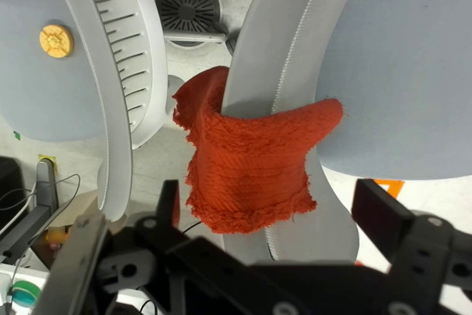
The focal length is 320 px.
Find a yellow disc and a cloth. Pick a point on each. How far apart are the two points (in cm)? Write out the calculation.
Yellow disc: at (56, 38), depth ≈ 73.5 cm
Cloth: at (247, 180), depth ≈ 25.2 cm
Difference across the image ≈ 47.9 cm
Depth difference = 73.5 - 25.2 = 48.3 cm
Distance = sqrt(difference across the image^2 + depth difference^2) = sqrt(47.9^2 + 48.3^2) = 68.0 cm
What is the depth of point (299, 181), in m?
0.322
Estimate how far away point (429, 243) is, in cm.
9.9
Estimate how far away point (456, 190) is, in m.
1.260
